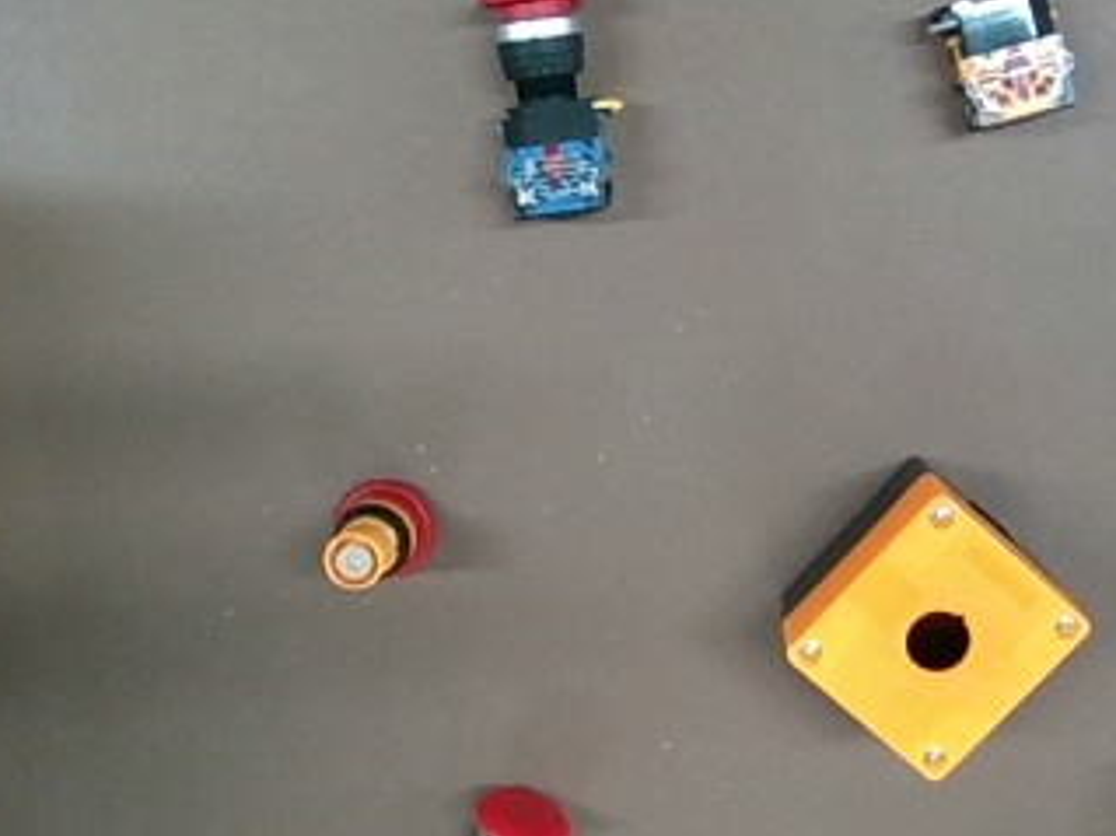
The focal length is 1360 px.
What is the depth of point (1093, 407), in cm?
50.0
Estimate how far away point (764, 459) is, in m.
0.508
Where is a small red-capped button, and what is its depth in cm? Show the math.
Pixel: (523, 820)
Endpoints: (481, 823), (568, 823)
Size in the image = 568 - 481 = 87 px
True size ≈ 3.5 cm
Distance from the camera = focal length · true size / size in the image = 1360 · 3.5 / 87 = 54.7 cm
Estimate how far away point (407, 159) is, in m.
0.487
